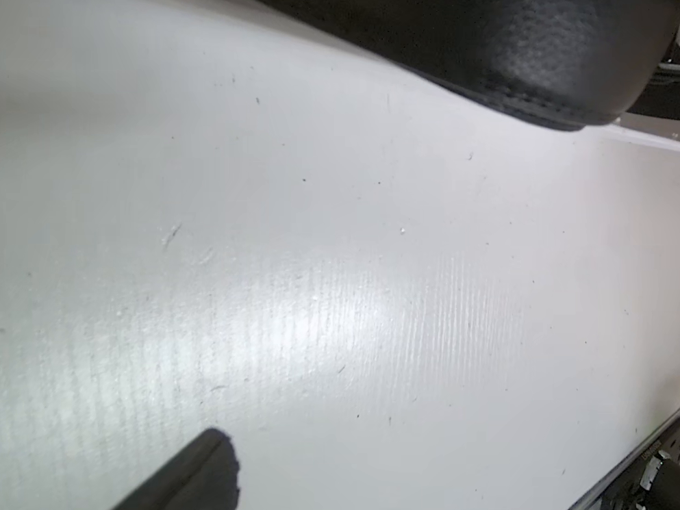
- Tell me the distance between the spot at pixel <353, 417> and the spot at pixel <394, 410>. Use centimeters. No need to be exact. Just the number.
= 3
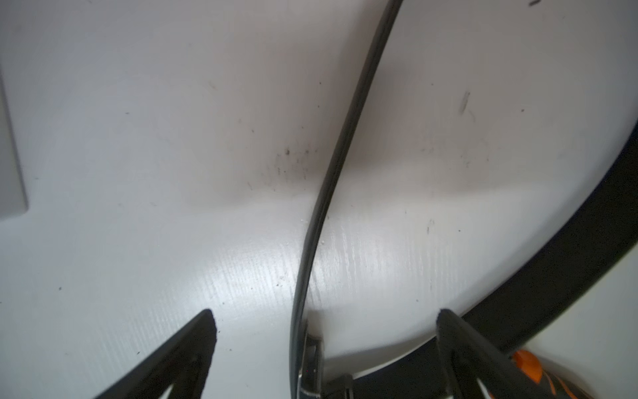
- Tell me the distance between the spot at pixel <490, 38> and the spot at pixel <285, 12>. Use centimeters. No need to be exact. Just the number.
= 13
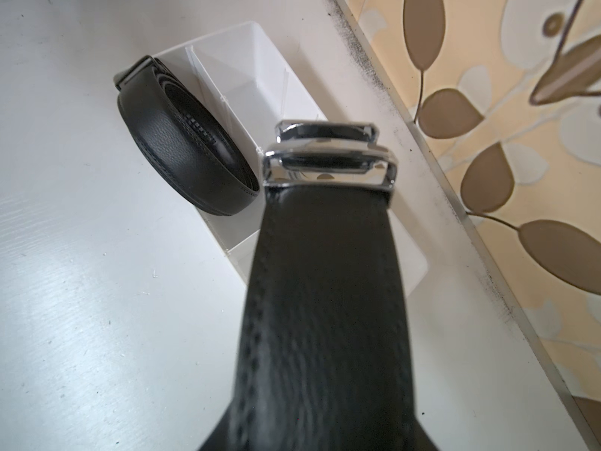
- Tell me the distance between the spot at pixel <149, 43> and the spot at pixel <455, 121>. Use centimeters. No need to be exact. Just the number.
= 43
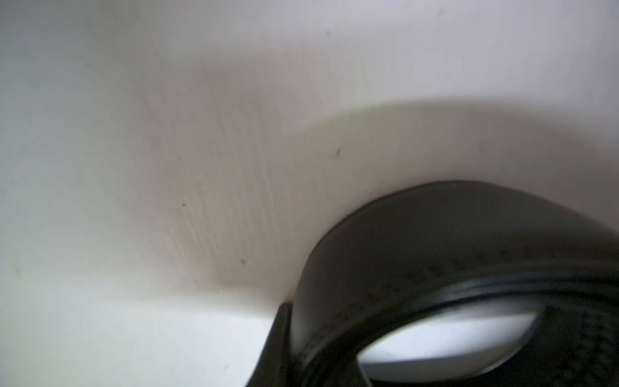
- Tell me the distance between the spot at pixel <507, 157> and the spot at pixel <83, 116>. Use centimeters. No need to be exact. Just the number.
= 12
